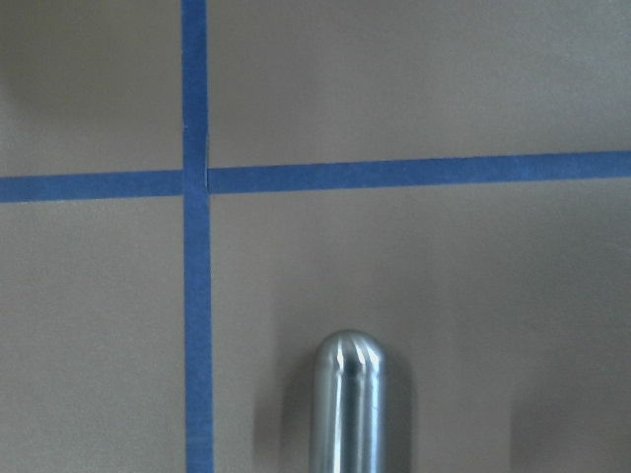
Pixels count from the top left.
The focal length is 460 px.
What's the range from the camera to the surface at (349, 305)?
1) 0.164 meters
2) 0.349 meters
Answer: 1) 0.164 meters
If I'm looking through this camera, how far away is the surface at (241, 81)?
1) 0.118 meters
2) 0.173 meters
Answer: 2) 0.173 meters
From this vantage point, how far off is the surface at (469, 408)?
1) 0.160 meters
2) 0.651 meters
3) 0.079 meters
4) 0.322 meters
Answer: 1) 0.160 meters
